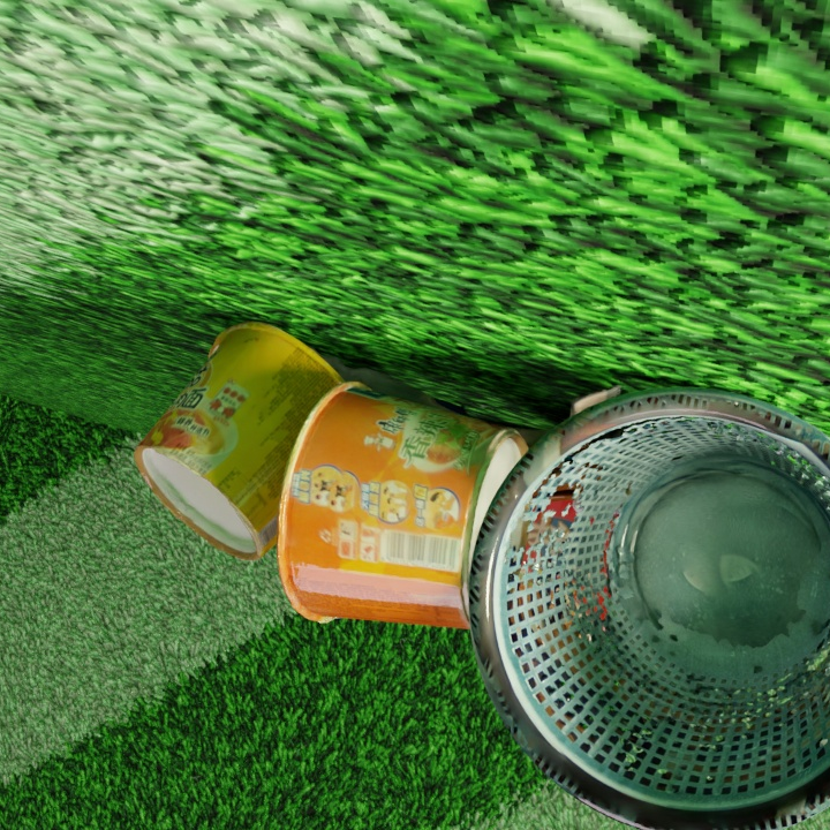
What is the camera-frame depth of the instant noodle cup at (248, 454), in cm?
71.3
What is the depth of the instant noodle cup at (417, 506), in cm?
64.1
